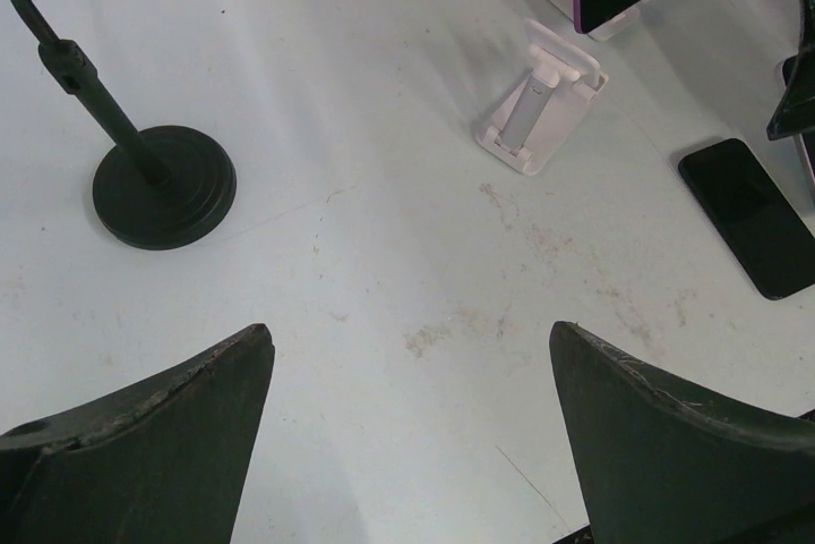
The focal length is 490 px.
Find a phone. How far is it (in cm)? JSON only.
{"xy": [775, 248], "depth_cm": 41.5}
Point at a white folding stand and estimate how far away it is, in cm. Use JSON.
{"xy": [522, 135], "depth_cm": 40.6}
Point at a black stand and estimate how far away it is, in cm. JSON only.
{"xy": [165, 181], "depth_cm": 39.3}
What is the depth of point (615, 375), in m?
0.100
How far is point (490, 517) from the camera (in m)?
0.335
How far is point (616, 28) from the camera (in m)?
0.498
